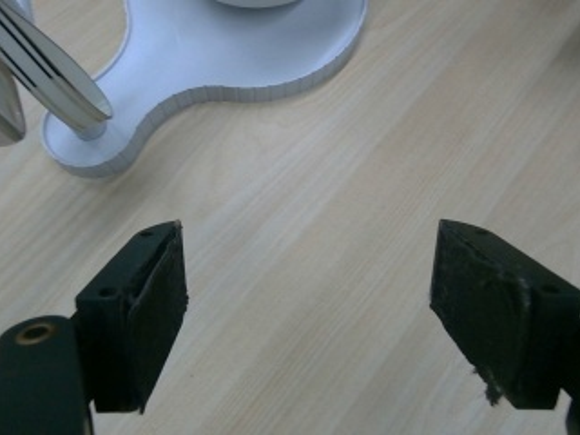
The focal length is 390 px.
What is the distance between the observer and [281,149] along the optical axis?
25.1cm

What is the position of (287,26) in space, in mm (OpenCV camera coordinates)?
(-2, -128, 262)

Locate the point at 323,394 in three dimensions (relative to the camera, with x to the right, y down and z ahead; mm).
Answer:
(18, 95, 211)

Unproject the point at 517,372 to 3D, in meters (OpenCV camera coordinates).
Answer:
(0.041, 0.028, 0.071)

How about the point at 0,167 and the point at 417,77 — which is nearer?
the point at 0,167

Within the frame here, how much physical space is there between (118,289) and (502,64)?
0.992 ft

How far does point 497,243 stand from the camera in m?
0.09

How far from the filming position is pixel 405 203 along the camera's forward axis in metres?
0.24

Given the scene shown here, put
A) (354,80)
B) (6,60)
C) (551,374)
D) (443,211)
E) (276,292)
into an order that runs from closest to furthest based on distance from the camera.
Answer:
(551,374) → (6,60) → (276,292) → (443,211) → (354,80)

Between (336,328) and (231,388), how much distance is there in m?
0.07

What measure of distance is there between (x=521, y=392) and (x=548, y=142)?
0.24 meters

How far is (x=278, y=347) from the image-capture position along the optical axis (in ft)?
0.71

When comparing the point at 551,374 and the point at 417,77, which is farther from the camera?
the point at 417,77

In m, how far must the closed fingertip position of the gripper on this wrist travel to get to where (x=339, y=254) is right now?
0.12

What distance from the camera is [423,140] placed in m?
0.26

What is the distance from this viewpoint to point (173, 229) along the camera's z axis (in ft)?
0.31

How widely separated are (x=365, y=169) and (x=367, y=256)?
0.06 m

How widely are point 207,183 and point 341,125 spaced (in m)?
0.09

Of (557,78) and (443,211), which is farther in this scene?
(557,78)

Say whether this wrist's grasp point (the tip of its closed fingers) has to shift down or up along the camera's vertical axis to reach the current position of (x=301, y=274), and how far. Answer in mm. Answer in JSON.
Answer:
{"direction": "down", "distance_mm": 25}

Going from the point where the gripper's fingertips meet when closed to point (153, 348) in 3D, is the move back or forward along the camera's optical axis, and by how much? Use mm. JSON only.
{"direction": "back", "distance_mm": 36}

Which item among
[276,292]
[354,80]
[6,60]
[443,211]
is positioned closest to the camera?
[6,60]

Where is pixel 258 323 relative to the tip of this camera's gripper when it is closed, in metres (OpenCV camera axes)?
(-0.024, 0.052, 0.106)

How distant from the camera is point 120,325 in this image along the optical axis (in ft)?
0.22

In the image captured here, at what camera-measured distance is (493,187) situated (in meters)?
0.25

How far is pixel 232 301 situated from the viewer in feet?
0.73

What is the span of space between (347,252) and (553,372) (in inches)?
6.45
